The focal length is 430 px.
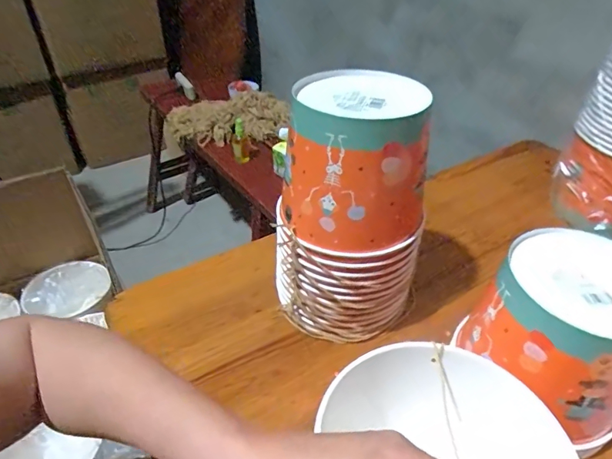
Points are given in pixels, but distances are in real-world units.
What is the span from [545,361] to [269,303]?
30.3 cm

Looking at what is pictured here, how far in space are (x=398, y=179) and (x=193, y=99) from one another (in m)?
1.309

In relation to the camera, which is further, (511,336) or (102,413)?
(511,336)

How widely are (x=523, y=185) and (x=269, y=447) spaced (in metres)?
0.675

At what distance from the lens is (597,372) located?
0.333 metres

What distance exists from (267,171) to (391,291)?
0.876 m

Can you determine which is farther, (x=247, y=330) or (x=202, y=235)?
(x=202, y=235)

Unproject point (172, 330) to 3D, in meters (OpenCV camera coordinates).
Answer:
(-0.158, 0.120, 0.508)

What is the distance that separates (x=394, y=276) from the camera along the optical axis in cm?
45.9

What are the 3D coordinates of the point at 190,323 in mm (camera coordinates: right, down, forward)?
(-139, 112, 516)

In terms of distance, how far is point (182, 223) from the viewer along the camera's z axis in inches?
67.29

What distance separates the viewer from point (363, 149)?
14.70 inches

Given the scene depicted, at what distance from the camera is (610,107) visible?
0.567 meters

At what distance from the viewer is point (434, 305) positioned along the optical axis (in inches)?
21.61

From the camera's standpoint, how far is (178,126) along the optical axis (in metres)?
1.347

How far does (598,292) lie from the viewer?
362 millimetres

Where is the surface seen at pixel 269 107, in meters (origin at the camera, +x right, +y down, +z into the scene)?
(-0.111, -0.374, 1.317)

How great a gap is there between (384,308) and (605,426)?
0.223 metres

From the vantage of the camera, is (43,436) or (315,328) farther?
(43,436)

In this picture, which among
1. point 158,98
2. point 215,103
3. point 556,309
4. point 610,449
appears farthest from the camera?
point 158,98

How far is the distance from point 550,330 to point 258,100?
1.138 metres

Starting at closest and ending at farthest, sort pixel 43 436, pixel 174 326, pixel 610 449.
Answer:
pixel 610 449
pixel 174 326
pixel 43 436

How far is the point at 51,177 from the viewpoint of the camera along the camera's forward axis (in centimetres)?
82.8
